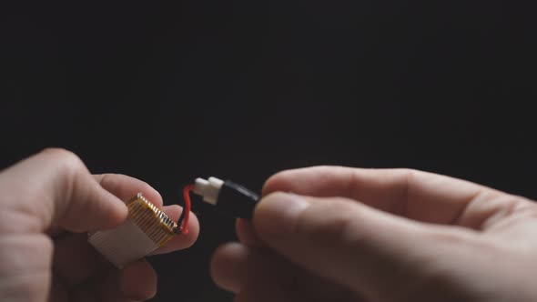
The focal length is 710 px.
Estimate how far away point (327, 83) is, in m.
0.362
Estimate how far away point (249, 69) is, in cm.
36.1
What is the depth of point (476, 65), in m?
0.357
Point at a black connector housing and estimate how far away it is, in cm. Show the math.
Position in the image: (237, 200)
Endpoints: (219, 192), (253, 208)
Size in the image = √((253 − 219)² + (208 − 192)²) = 38 px
Actual size ≈ 1.3 cm
Distance from the camera = focal length × actual size / size in the image = 710 × 1.3 / 38 = 24.3 cm
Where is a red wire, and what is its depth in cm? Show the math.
Position in the image: (186, 208)
Endpoints: (184, 233), (188, 185)
Size in the image = √((188 − 184)² + (233 − 185)²) = 48 px
Actual size ≈ 1.8 cm
Distance from the camera = focal length × actual size / size in the image = 710 × 1.8 / 48 = 26.6 cm
